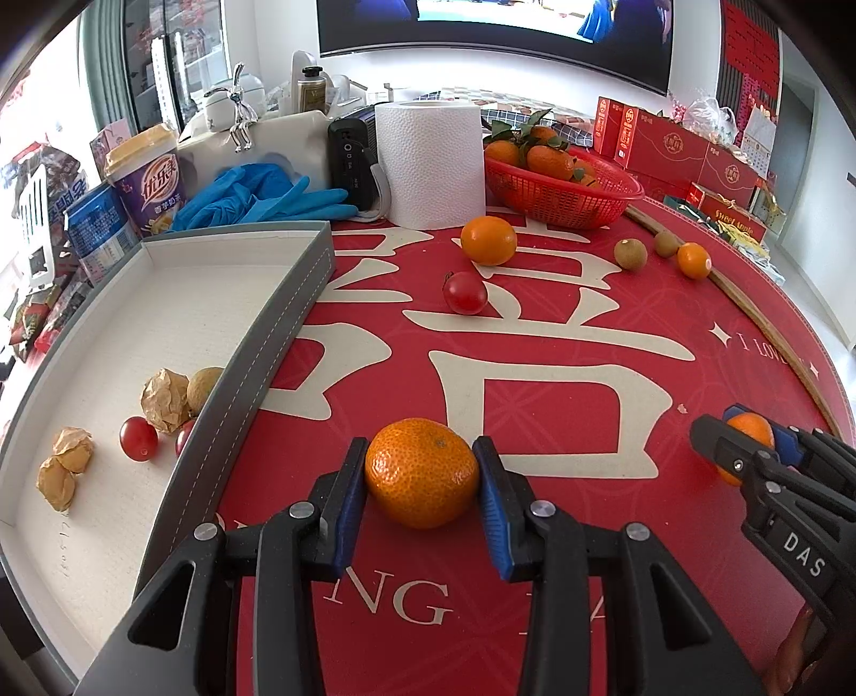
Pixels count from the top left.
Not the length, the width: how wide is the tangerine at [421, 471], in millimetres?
Roughly 34 millimetres.

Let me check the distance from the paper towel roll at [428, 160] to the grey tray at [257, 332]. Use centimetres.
Roughly 16.5 centimetres.

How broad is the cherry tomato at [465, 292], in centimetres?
Roughly 2.4 centimetres.

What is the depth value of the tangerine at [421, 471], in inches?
Roughly 3.6 inches.

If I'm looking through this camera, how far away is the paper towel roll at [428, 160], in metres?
Roughly 0.198 metres.

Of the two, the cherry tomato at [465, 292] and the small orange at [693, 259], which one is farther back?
The small orange.

